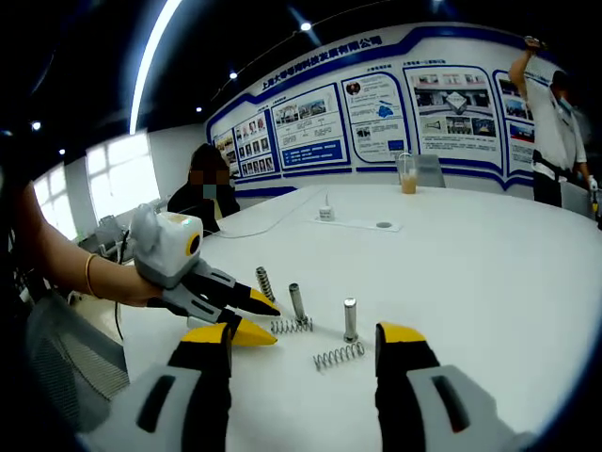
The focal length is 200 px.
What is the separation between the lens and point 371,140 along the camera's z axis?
6.462ft

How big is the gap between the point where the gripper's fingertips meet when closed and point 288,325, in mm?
122

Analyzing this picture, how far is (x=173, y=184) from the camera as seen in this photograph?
3804 millimetres

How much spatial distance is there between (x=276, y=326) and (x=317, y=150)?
2556mm

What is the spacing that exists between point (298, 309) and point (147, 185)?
483.0 cm

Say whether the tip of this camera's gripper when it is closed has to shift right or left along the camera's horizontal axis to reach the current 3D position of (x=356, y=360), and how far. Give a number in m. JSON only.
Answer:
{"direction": "right", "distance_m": 0.048}

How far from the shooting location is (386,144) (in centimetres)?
188.1

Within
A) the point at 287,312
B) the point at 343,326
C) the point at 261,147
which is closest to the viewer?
the point at 343,326

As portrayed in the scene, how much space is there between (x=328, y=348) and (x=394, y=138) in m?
2.172

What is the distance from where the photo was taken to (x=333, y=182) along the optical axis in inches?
99.90

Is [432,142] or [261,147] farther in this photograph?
[261,147]

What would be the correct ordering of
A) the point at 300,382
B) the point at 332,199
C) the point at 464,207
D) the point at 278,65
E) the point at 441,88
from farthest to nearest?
1. the point at 278,65
2. the point at 441,88
3. the point at 332,199
4. the point at 464,207
5. the point at 300,382

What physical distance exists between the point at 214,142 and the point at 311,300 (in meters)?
4.788

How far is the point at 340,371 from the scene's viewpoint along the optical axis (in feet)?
0.517

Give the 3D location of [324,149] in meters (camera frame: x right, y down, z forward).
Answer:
(0.264, -1.083, 2.394)

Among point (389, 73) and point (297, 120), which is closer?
point (389, 73)

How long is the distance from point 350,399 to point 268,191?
3483 millimetres

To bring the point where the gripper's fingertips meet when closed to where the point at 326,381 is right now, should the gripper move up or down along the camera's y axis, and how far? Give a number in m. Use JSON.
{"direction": "down", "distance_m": 0.080}

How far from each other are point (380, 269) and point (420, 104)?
2042 mm

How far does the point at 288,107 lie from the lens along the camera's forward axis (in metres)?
2.429

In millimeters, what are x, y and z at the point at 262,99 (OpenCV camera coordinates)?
(-675, -2163, 2627)

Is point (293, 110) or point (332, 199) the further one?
point (293, 110)

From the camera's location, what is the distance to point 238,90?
112.63 inches

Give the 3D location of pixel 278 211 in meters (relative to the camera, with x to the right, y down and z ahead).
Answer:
(-0.102, -0.085, 0.776)

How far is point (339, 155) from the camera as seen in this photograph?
2.315 m

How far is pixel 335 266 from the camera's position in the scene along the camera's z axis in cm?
34.8

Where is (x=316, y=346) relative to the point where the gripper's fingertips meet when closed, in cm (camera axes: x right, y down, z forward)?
(0.9, 6.4, 6.9)
